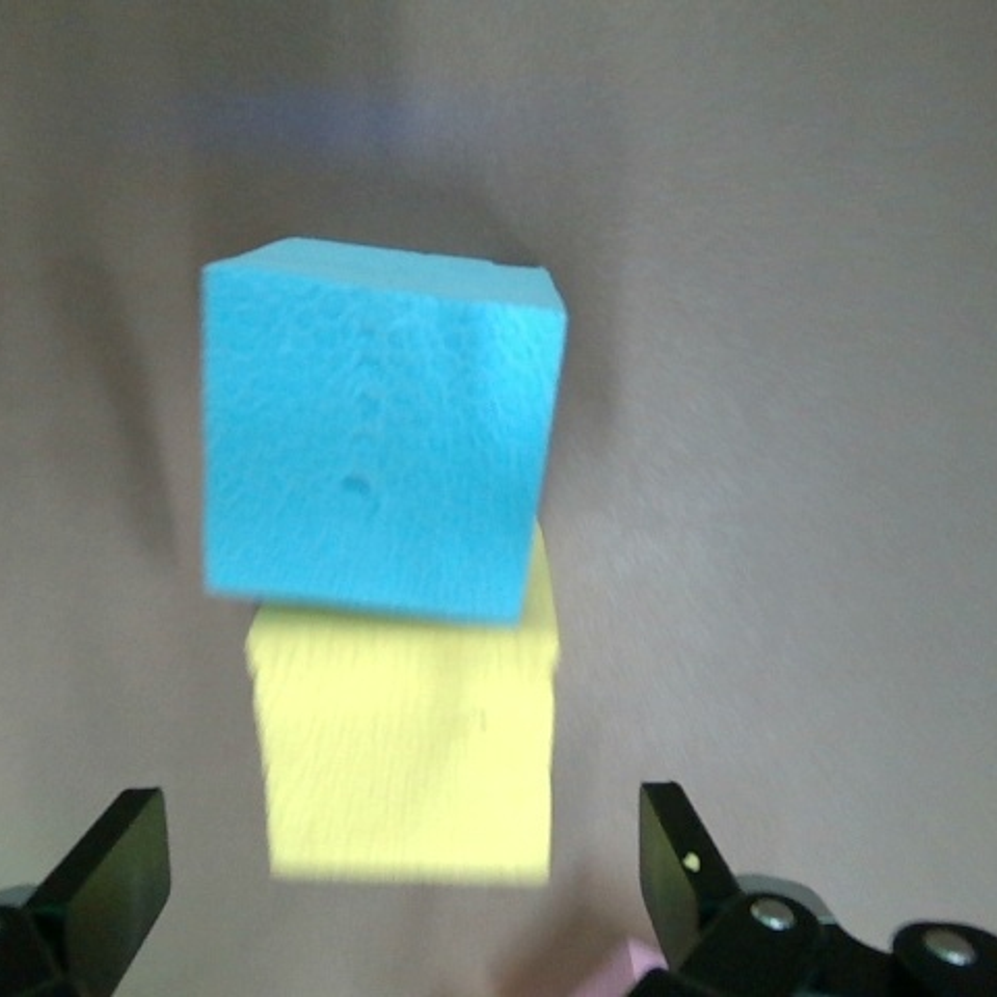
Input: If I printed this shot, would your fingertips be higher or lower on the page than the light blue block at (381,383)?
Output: lower
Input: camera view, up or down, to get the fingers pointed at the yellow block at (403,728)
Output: up
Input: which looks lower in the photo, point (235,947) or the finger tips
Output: point (235,947)
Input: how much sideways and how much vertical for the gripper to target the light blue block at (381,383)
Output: left 0.2 cm / up 8.2 cm
